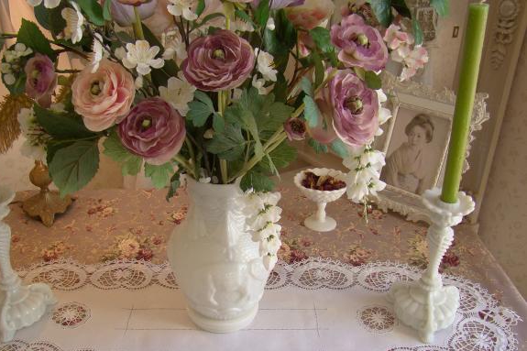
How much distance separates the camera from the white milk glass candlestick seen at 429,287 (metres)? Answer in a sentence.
The depth at the white milk glass candlestick seen at 429,287 is 1.053 m.
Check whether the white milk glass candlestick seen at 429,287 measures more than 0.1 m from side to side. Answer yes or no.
no
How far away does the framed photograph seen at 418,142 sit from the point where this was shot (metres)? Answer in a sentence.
Measured from the camera, the framed photograph seen at 418,142 is 1.280 m away.
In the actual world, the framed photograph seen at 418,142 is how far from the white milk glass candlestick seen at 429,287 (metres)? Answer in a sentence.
The real-world distance between the framed photograph seen at 418,142 and the white milk glass candlestick seen at 429,287 is approximately 0.308 m.
